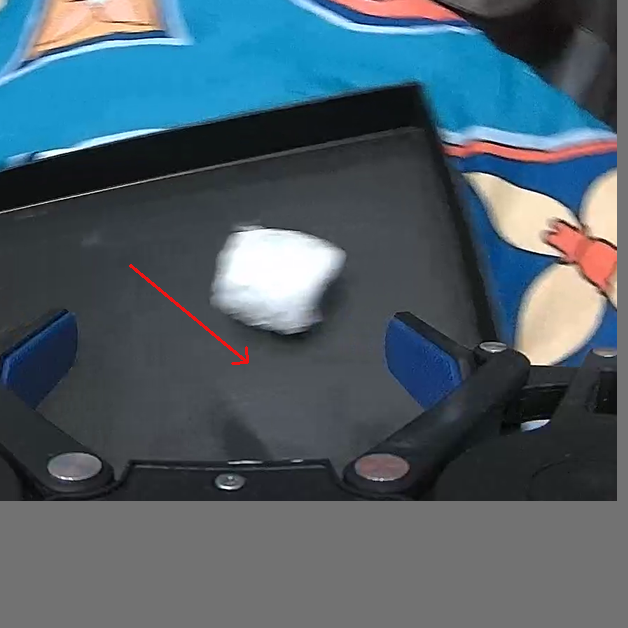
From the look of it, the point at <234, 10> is 35.2 centimeters from the camera.
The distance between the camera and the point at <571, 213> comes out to 23.4 centimeters.
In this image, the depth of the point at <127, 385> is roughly 22.5 centimeters.
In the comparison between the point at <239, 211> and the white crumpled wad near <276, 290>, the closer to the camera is the white crumpled wad near <276, 290>.
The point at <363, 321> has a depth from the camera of 22.6 centimeters.
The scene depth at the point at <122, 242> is 26.2 centimeters.
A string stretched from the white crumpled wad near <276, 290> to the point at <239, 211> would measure 6.6 centimeters.
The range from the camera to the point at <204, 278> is 24.6 centimeters.
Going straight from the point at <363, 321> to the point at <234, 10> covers 25.3 centimeters.
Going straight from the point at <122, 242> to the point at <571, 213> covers 22.9 centimeters.
